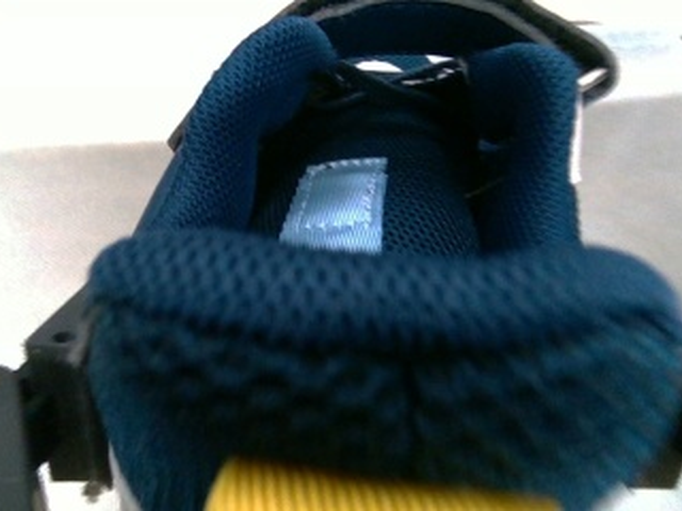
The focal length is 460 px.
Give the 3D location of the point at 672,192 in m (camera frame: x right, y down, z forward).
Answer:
(0.142, -0.027, 0.212)

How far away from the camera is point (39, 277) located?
0.487 ft

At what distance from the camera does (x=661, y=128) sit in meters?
0.244

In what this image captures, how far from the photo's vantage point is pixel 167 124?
207 mm

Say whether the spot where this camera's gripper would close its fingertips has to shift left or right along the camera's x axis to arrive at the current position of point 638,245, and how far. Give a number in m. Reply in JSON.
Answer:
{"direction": "right", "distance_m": 0.115}

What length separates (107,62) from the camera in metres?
0.235

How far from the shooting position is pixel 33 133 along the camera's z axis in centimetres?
19.5

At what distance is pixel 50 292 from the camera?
0.145 m

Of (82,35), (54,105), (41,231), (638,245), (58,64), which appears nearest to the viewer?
(41,231)

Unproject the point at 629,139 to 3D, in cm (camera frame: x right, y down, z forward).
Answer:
(13.8, -5.6, 23.4)

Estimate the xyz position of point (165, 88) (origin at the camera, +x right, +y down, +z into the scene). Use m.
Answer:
(-0.088, -0.084, 0.225)

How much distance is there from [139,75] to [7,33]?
0.094m

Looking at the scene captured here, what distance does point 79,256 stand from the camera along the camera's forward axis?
6.12 inches

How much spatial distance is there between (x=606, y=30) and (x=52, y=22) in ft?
1.132

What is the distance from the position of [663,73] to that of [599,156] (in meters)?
0.106

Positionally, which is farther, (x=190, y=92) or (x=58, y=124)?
(x=190, y=92)

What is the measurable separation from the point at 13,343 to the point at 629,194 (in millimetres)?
241

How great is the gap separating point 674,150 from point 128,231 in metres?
0.249

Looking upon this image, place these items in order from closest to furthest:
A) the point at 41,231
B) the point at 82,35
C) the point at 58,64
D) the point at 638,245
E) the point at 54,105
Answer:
the point at 41,231 < the point at 638,245 < the point at 54,105 < the point at 58,64 < the point at 82,35

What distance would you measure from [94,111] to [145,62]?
0.156ft

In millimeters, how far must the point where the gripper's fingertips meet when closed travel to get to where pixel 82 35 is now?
244

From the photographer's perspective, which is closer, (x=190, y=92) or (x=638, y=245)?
(x=638, y=245)

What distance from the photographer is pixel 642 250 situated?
187 millimetres

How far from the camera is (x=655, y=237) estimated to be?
0.631 feet

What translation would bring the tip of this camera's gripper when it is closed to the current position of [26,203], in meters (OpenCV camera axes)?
(-0.121, -0.028, 0.055)

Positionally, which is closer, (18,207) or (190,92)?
(18,207)
